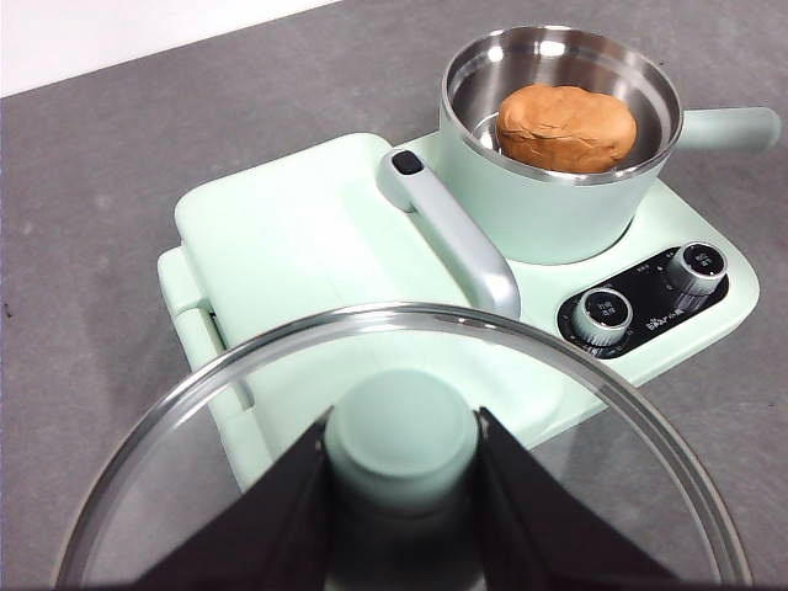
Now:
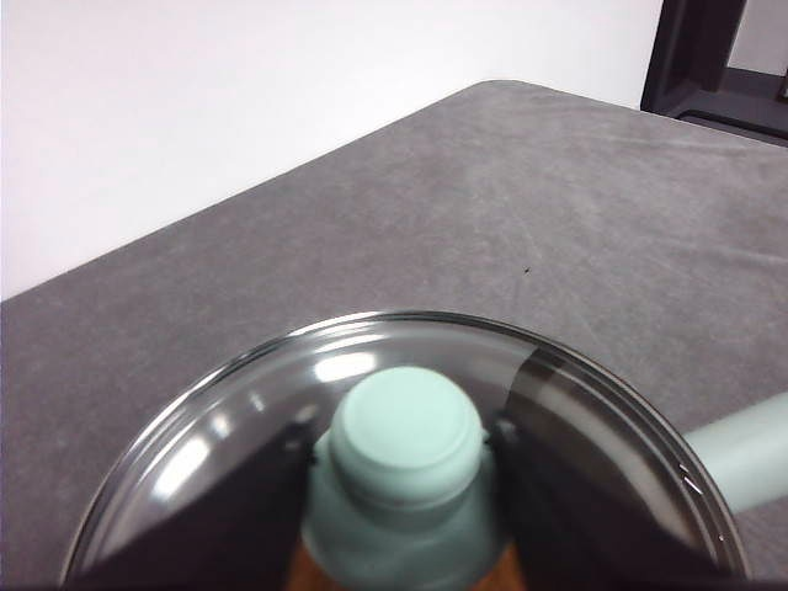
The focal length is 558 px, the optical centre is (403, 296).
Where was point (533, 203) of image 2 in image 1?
[687, 18]
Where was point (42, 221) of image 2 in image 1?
out of view
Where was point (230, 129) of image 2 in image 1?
out of view
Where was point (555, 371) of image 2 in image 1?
moved
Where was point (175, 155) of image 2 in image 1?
out of view
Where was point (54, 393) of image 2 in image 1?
[349, 68]
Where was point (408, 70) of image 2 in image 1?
out of view
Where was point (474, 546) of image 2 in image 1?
moved
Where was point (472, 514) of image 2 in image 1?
moved
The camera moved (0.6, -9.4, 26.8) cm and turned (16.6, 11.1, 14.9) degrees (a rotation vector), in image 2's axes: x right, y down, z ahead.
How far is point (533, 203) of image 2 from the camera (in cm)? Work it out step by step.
Same point in image 1: (687, 18)
Lens distortion: small
With the camera's turn undone = (687, 18) rotated by (-16.6, -11.1, -14.9) degrees = (494, 169)
Shift in x = 494 - 533 = -39 px
Pixels from centre = 494 - 403 = 91 px
Depth = (focal length · move right - pixels from centre · move ahead) / shift = (558 · 0.6 - 91 · 26.8) / (-39) = (334.8 - 2438.8) / (-39) = -2104 / (-39) = 53.9 cm
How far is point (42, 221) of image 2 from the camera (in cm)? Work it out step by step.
Same point in image 1: out of view, so can't triangulate
Estimated depth ≈ 43.5 cm
